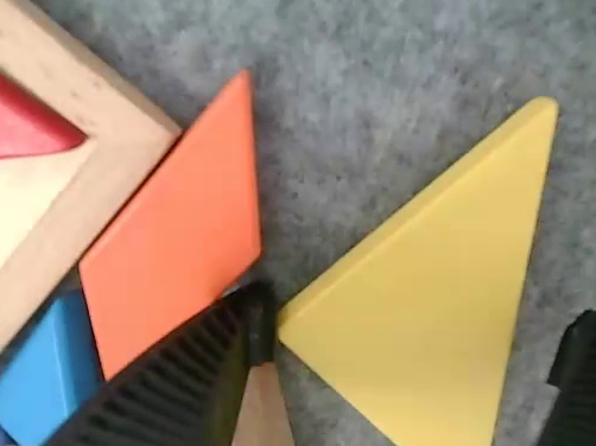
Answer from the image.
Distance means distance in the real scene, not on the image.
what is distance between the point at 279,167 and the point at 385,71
around 1.1in
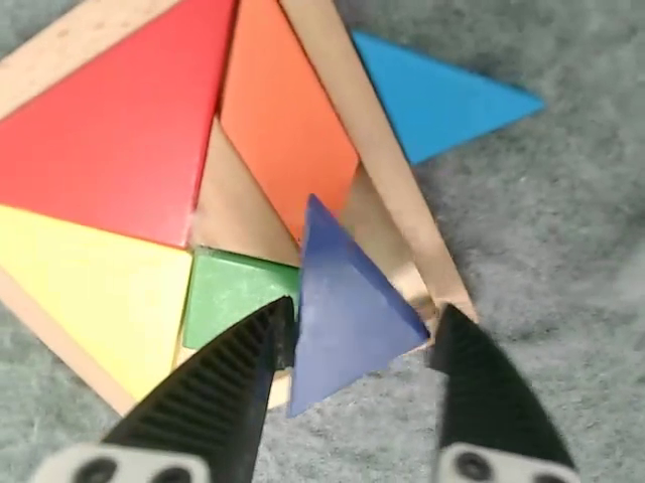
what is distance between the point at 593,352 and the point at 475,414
around 3.5in
